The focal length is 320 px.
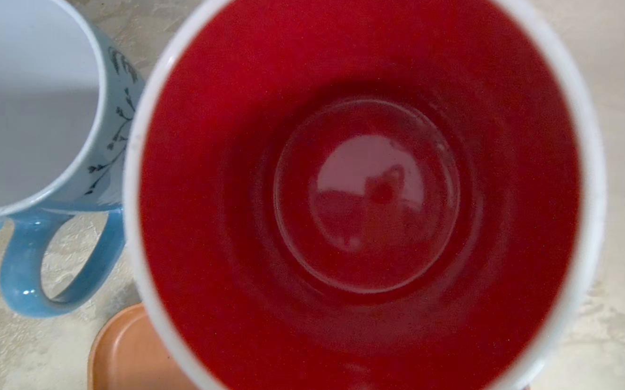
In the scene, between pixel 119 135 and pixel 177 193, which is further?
pixel 119 135

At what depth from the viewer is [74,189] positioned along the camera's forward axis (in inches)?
5.04

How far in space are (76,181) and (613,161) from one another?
12.78 inches

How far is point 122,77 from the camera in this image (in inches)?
5.26

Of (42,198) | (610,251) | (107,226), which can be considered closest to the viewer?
(42,198)

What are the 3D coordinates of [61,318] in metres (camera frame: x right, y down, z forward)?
(-0.161, 0.075, 0.218)

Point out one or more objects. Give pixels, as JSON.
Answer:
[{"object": "mug", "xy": [360, 193]}]

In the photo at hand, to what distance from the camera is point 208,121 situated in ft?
0.26

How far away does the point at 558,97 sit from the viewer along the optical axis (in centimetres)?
5.0

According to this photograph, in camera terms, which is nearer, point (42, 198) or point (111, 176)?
point (42, 198)

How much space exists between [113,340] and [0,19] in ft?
0.56

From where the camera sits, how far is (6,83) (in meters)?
0.16

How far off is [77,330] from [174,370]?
0.222 ft

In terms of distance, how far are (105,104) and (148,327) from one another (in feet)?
0.48

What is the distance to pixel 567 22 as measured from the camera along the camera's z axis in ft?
0.75

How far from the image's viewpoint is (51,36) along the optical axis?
0.14 m

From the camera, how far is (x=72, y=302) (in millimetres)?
151

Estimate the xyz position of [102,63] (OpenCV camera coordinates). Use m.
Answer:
(-0.077, -0.046, 0.122)
